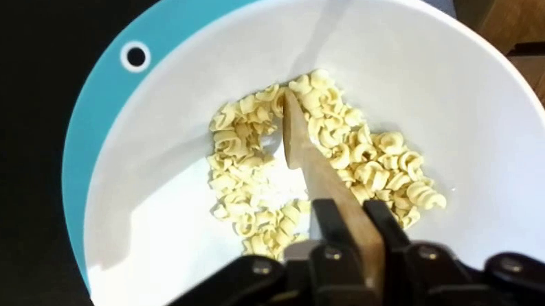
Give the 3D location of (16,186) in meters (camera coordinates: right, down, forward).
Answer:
(-0.212, 0.028, 0.413)

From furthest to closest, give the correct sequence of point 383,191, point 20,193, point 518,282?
point 20,193 → point 383,191 → point 518,282

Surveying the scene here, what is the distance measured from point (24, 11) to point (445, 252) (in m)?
0.373

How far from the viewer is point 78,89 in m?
0.405

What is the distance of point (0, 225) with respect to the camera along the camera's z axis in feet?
1.371

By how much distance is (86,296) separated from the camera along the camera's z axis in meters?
0.443

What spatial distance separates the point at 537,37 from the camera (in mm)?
1291

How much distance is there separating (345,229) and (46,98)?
1.096 feet

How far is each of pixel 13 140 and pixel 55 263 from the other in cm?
11.2

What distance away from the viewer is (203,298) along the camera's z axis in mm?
107

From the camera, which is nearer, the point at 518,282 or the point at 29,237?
the point at 518,282

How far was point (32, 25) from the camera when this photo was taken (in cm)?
39.1

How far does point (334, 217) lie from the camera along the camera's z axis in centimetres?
15.2

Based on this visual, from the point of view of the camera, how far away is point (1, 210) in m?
0.415

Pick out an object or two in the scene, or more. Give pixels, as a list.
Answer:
- white bowl (496,121)
- wooden spoon (325,176)

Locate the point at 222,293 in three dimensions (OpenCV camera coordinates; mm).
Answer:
(-11, 31, 108)

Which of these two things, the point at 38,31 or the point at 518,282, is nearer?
the point at 518,282

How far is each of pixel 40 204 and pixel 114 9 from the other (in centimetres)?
17.1
